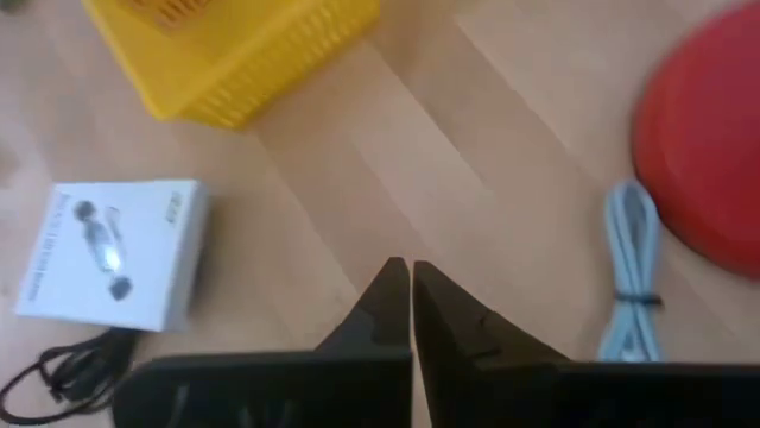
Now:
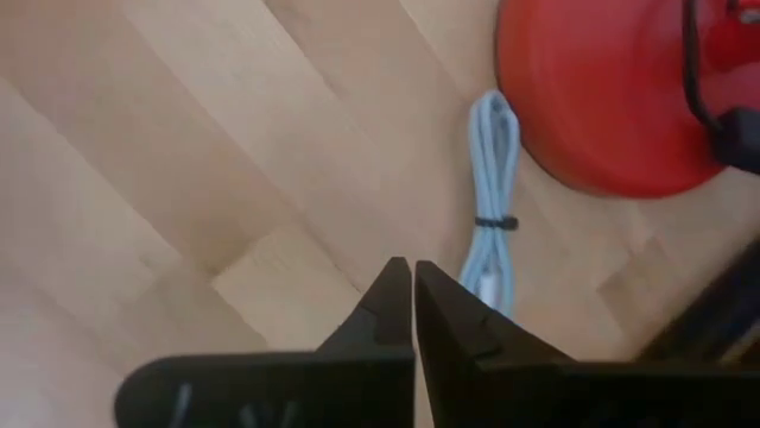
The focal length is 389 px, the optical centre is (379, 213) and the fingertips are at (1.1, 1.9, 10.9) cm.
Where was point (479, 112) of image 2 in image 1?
[612, 198]
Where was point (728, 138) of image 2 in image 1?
out of view
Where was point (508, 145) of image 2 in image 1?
[646, 227]
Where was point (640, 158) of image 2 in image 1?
out of view
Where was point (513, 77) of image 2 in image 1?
[650, 170]
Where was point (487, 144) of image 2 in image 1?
[621, 225]
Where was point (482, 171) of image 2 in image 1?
[619, 250]
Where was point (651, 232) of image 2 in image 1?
out of view
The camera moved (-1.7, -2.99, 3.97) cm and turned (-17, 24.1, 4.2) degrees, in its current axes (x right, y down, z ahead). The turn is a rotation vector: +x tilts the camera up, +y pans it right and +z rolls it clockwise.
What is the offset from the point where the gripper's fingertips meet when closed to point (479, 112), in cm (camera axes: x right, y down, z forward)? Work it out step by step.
Same point in image 1: (612, 198)
Lens distortion: small
Without the rotation = (612, 198) rotated by (17, -24.1, -4.2) degrees = (426, 76)
Shift in x = 426 - 479 = -53 px
Pixels from centre = 426 - 379 = 47 px
Depth = (focal length * move right - pixels from centre * move ahead) / shift = (389 * (-1.7) - 47 * 3.97) / (-53) = (-661.3 - 186.59) / (-53) = -847.89 / (-53) = 16.0 cm
Right of the camera = (x - centre x) * depth / focal length = (479 - 379) * 16.0 / 389 = 4.1 cm
Down from the camera = (y - centre y) * depth / focal length = (112 - 213) * 16.0 / 389 = -4.2 cm
Offset = (right, down, depth) - fingertips = (4.1, -4.2, 16.0) - (1.1, 1.9, 10.9) = (3.0, -6.1, 5.1) cm
If I closed now, would that point be between the fingertips? no
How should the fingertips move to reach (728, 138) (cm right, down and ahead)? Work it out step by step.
Same point in image 1: out of view, so can't triangulate
Estimated depth ≈ 17.3 cm
Right of the camera ≈ 15.7 cm
Down from the camera ≈ -3.4 cm
Offset = (right, down, depth) - fingertips = (15.7, -3.4, 17.3) - (1.1, 1.9, 10.9) = (14.6, -5.3, 6.4) cm
If I closed now, would that point be between the fingertips? no
